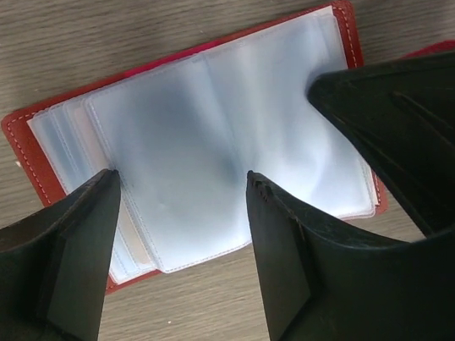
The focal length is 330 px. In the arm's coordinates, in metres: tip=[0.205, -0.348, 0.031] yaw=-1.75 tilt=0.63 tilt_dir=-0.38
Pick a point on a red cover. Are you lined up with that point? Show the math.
Red cover: at (34, 162)
Spot straight below the gripper: (180, 173)
Error right in the picture ~ -0.067 m
Error up in the picture ~ 0.006 m
Picture right, in the arm's axes = (cos(yaw), sin(yaw)) = (cos(-1.75), sin(-1.75)) = (-0.178, -0.984)
Picture up, in the arm's axes = (-sin(yaw), cos(yaw)) = (0.984, -0.178)
Move = error right * picture right + error up * picture up = -0.067 * (-0.178, -0.984) + 0.006 * (0.984, -0.178) = (0.018, 0.065) m
Goal = tip + move = (0.205, -0.348) + (0.018, 0.065) = (0.223, -0.283) m
Length of the move = sqrt(0.018**2 + 0.065**2) = 0.067 m
Lined up (within 0.02 m)? 0.067 >= 0.02, so no
